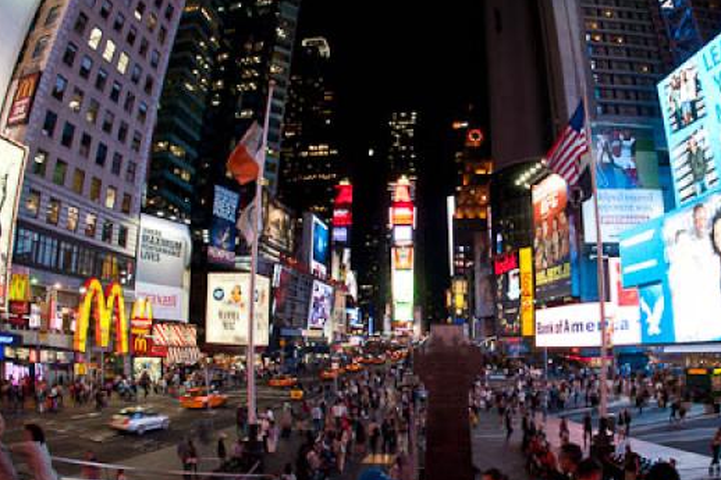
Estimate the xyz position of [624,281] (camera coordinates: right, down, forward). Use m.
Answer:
(19.15, 3.04, 46.44)

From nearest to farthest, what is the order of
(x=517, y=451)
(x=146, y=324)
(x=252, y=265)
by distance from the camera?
(x=252, y=265)
(x=517, y=451)
(x=146, y=324)

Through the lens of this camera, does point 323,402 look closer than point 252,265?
No

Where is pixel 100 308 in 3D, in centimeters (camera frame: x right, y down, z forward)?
(-1887, 504, 5144)

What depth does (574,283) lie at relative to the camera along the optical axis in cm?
7184

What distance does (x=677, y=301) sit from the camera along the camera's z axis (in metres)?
37.9

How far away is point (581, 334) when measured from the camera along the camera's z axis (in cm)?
5978

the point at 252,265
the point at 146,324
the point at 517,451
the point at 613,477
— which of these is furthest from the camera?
the point at 146,324

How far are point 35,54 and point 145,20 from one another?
16.6m

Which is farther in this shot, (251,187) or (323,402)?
(251,187)

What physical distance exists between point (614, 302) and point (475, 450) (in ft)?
119

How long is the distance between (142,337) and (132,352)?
1933 mm

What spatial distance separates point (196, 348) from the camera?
71451 mm

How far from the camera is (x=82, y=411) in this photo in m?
39.0

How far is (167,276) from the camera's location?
6794 cm

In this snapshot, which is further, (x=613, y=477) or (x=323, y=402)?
(x=323, y=402)

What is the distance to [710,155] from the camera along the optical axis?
3648 cm

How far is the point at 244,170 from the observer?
64.1 feet

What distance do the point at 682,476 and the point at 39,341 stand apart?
45.3 meters

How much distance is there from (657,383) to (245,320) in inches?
1476

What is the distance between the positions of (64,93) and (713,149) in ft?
146

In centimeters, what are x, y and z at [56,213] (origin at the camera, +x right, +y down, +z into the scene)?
(-2192, -191, 5136)

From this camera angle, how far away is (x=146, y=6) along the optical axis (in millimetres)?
60288
